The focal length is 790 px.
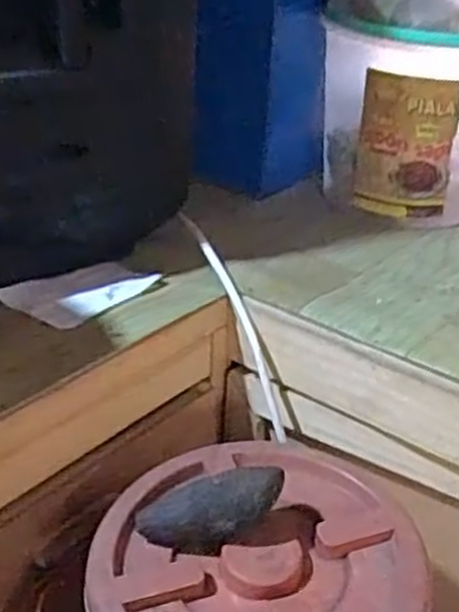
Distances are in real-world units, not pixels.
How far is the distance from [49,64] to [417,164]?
440 millimetres

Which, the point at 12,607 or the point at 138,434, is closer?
the point at 12,607

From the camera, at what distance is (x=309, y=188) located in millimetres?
1074

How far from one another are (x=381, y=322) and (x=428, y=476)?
0.16 m

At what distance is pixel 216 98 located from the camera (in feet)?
3.28

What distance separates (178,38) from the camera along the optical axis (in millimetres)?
794

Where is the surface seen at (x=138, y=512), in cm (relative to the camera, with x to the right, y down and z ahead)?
(-7.4, 17.1, 64.8)

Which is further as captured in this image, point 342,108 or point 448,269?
point 342,108

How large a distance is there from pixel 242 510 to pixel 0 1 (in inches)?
18.04

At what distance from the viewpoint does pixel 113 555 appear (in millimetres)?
620

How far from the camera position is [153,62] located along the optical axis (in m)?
0.78

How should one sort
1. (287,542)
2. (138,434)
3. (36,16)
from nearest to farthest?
(287,542)
(36,16)
(138,434)

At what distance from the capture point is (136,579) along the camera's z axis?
0.61 meters

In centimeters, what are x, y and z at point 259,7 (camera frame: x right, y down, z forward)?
(3.7, -34.2, 96.0)

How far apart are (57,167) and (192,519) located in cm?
35.7

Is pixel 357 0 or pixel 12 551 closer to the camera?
pixel 12 551

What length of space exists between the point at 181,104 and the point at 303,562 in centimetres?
47.2

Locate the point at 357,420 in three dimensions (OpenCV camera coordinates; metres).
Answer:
(0.128, 0.114, 0.775)

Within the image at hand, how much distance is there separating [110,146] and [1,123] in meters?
0.10

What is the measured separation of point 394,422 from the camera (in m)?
0.75

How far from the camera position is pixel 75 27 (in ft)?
2.37

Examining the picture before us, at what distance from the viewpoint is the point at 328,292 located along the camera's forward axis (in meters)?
0.83

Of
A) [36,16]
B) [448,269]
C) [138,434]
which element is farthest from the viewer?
[448,269]
